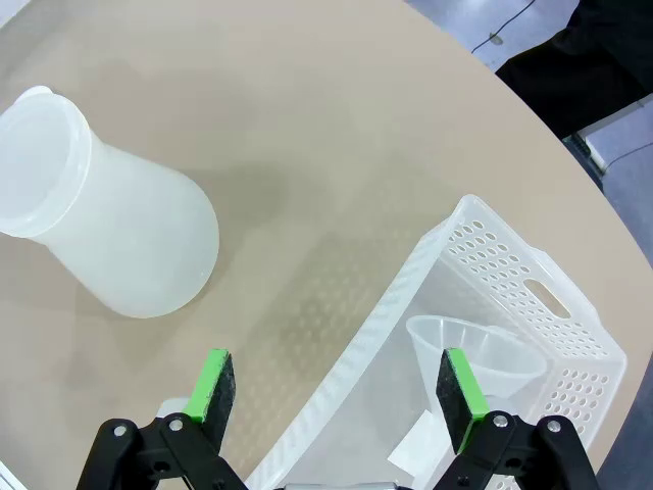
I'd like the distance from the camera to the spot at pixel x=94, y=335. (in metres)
0.230
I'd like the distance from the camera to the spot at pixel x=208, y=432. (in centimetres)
9.5
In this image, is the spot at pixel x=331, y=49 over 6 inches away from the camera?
Yes.
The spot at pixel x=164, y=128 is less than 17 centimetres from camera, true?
No.
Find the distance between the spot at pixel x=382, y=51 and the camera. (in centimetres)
29.9
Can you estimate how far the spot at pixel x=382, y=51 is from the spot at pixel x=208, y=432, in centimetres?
32.1
